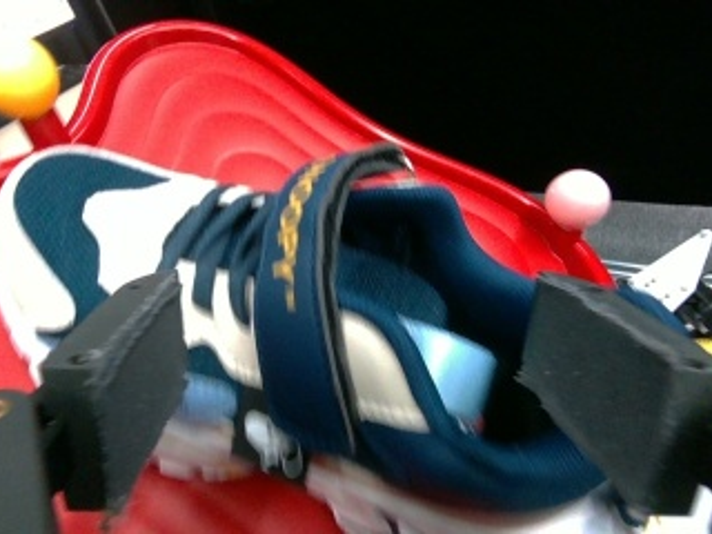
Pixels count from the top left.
Where in the image do you see a sneaker, and how far from the camera (in inches)? Answer: 310,343, 4.1 inches
